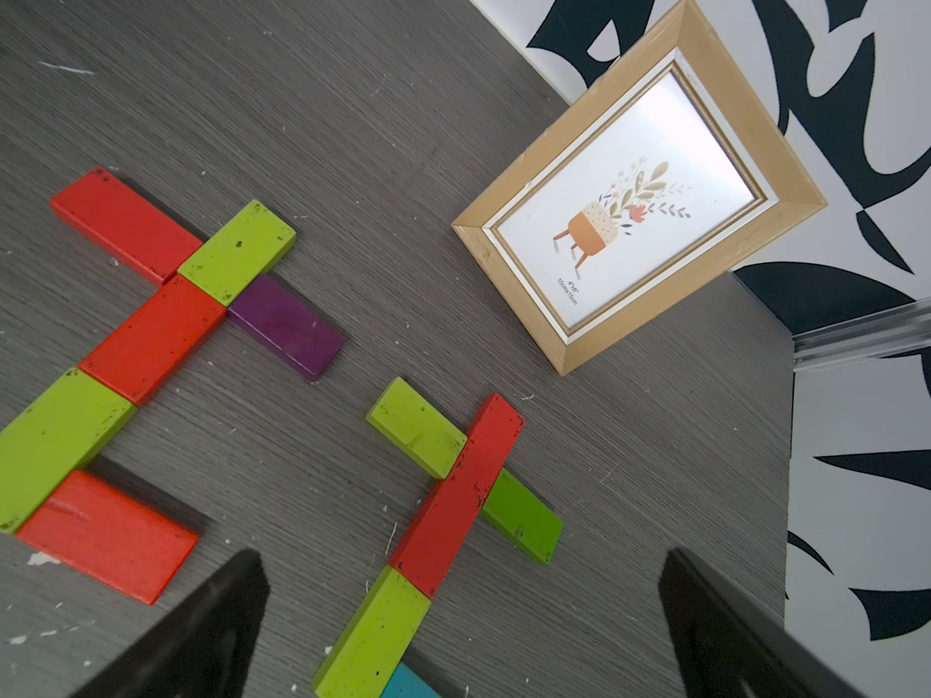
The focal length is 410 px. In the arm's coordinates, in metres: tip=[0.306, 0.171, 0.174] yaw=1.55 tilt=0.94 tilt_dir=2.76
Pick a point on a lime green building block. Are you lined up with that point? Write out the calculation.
Lime green building block: at (364, 658)
Spot straight below the gripper: (347, 539)
Gap right in the image: about 0.012 m
Gap up in the image: about -0.051 m
Image right, in the arm's axes = (cos(yaw), sin(yaw)) = (cos(1.55), sin(1.55)) = (0.021, 1.000)
Image up, in the arm's axes = (-sin(yaw), cos(yaw)) = (-1.000, 0.021)
Move = gap right * image right + gap up * image up = 0.012 * (0.021, 1.000) + (-0.051) * (-1.000, 0.021) = (0.051, 0.011) m
Target = tip + move = (0.306, 0.171) + (0.051, 0.011) = (0.357, 0.182) m
Length of the move = sqrt(0.051^2 + 0.011^2) = 0.052 m
Lined up (within 0.02 m)? 0.052 >= 0.02, so no
